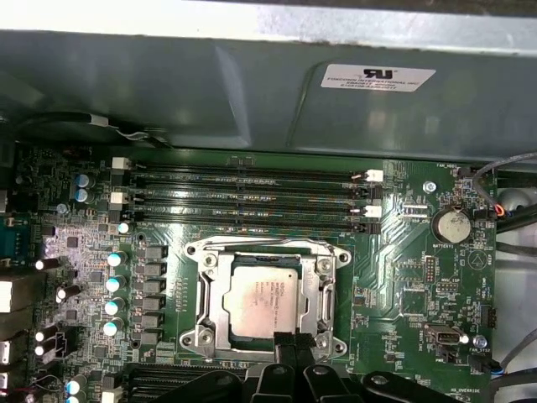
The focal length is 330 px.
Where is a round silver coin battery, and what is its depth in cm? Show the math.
Position in the image: (453, 225)
Opposite edges: (431, 226), (471, 226)
Size in the image = 471 − 431 = 40 px
True size ≈ 2.3 cm
Depth = focal length × true size / size in the image = 330 × 2.3 / 40 = 19.0 cm
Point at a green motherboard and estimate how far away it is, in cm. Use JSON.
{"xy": [403, 286], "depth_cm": 20.6}
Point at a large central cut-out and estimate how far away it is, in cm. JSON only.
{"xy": [262, 302], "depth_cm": 19.7}
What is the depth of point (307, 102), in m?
0.122
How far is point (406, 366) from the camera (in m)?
0.205
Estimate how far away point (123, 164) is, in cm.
19.0
